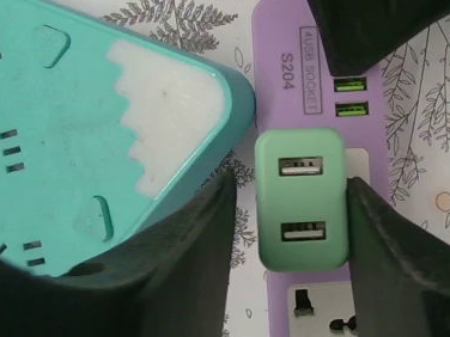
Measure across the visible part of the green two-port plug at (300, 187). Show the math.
Actual span: about 3.9 cm
Edge pixels: (299, 129), (303, 270)
Span in pixels = sqrt((303 - 299)^2 + (270 - 129)^2) = 141 px
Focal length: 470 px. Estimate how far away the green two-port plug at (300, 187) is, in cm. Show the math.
Distance from the camera = focal length * actual span / span in pixels = 470 * 3.9 / 141 = 13.0 cm
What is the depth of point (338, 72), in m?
0.172
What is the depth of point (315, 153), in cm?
13.2
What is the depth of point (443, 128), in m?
0.210
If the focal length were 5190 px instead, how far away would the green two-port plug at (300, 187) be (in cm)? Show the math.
Distance from the camera = focal length * actual span / span in pixels = 5190 * 3.9 / 141 = 143.6 cm
